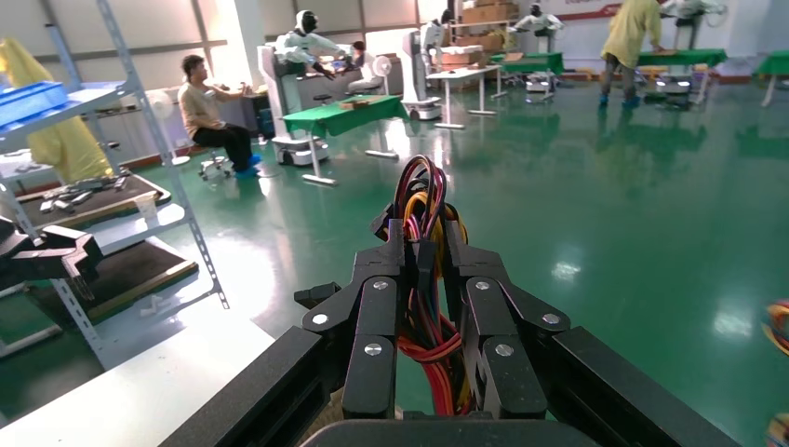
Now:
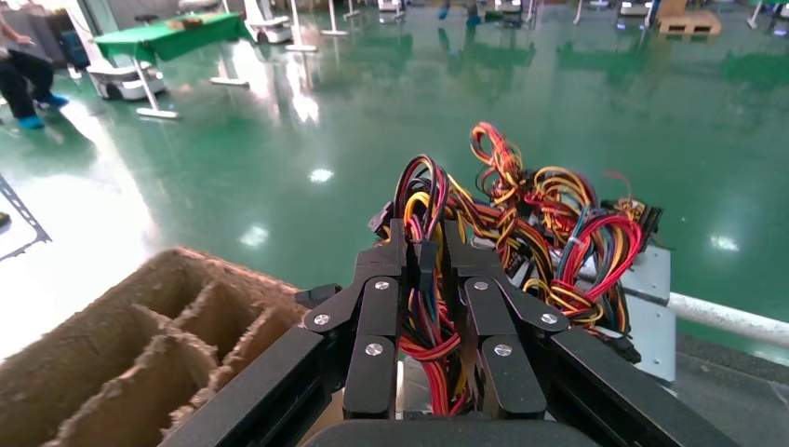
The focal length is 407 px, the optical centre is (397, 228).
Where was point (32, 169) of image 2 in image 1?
[219, 219]
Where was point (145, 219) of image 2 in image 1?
[295, 277]
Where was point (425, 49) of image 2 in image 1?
[572, 130]
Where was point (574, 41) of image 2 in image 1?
[761, 125]
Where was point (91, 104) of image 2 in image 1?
[269, 167]
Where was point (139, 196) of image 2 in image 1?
[293, 254]
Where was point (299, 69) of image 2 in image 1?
[443, 144]
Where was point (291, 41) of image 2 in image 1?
[440, 118]
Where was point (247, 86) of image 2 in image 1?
[396, 158]
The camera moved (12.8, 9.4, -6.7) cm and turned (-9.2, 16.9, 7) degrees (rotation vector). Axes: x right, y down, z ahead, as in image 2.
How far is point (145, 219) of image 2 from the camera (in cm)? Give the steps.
Match in image 1: (295, 277)
Lens distortion: small
Without the rotation = (295, 277) rotated by (9.2, -16.9, -7) degrees = (158, 235)
Disparity in y = 235 - 219 = 16 px
Pixels from centre = 235 - 228 = 7 px
Depth = (focal length · move down - pixels from centre · move ahead) / disparity = (407 · 9.4 - 7 · (-6.7)) / 16 = (3825.8 - (-46.9)) / 16 = 3872.7 / 16 = 242.0 cm
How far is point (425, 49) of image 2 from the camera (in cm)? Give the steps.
Match in image 1: (572, 130)
Lens distortion: small
Without the rotation = (572, 130) rotated by (9.2, -16.9, -7) degrees = (432, 54)
Disparity in x = 432 - 425 = 7 px, too small to triangulate
Depth by eye ≈ 505.8 cm
